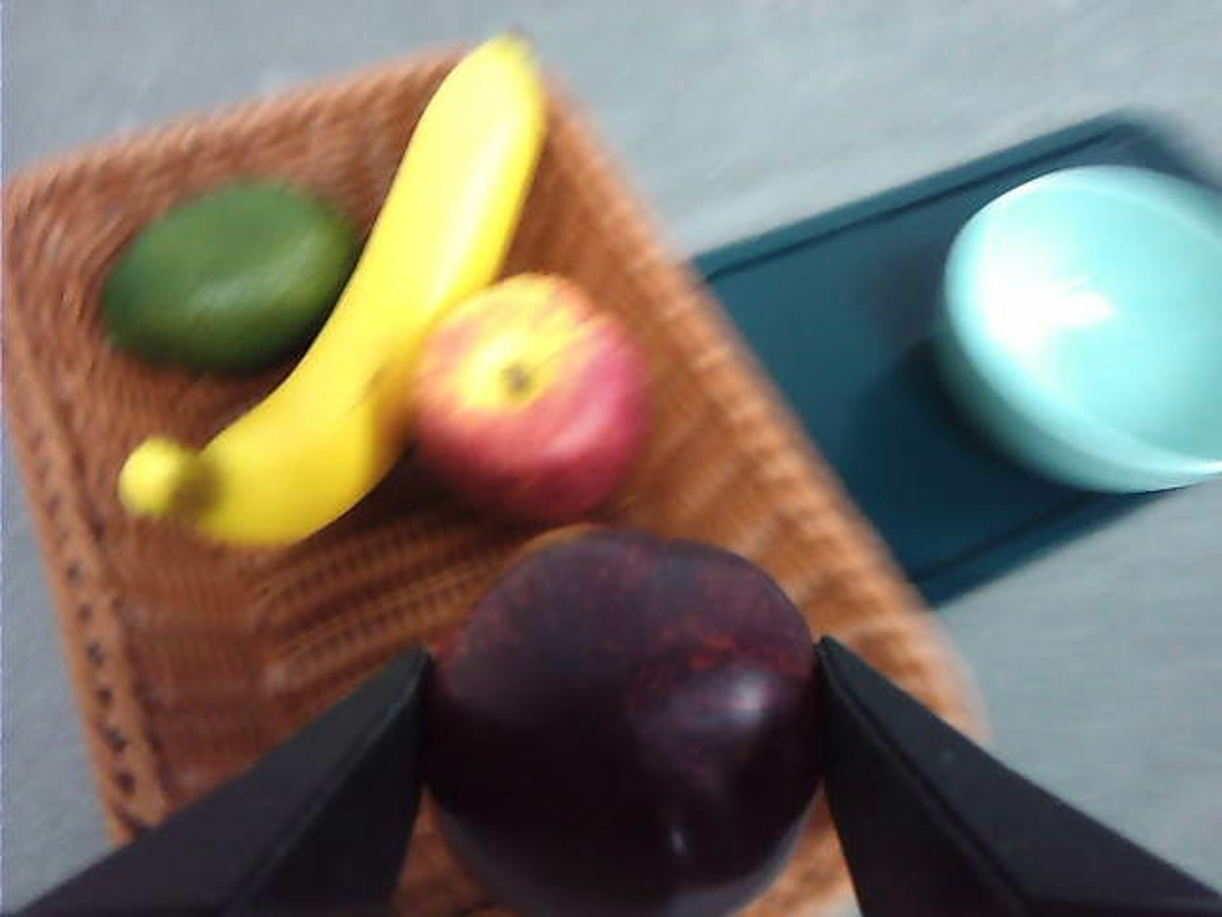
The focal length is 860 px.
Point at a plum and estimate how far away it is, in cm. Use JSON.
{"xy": [629, 721], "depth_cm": 10.2}
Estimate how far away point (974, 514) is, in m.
0.316
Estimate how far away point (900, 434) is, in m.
0.329
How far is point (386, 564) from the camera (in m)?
0.286
